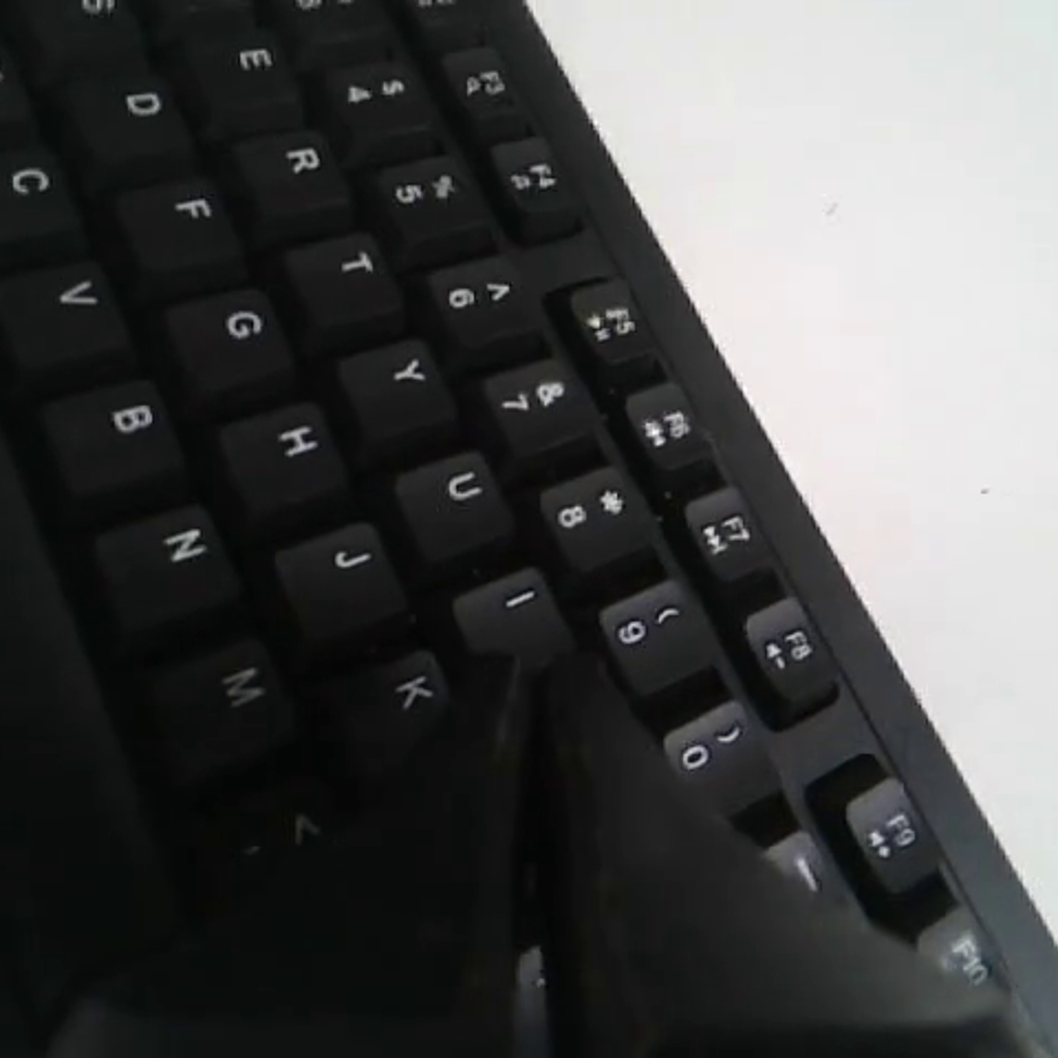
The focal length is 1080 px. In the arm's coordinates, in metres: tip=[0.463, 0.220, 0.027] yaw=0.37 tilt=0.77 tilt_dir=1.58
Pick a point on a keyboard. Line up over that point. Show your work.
Keyboard: at (274, 380)
Going straight down, the gripper lands at: (477, 802)
Offset right in the image: about -0.030 m
Offset up in the image: about 0.056 m
Image right, in the arm's axes = (cos(yaw), sin(yaw)) = (cos(0.37), sin(0.37)) = (0.932, 0.362)
Image up, in the arm's axes = (-sin(yaw), cos(yaw)) = (-0.362, 0.932)
Move = offset right * image right + offset up * image up = -0.030 * (0.932, 0.362) + 0.056 * (-0.362, 0.932) = (-0.048, 0.041) m
Target = tip + move = (0.463, 0.220) + (-0.048, 0.041) = (0.415, 0.261) m
Distance to move = sqrt((-0.048)^2 + 0.041^2) = 0.063 m
Lined up before moving (within 0.02 m)? 0.063 >= 0.02, so no
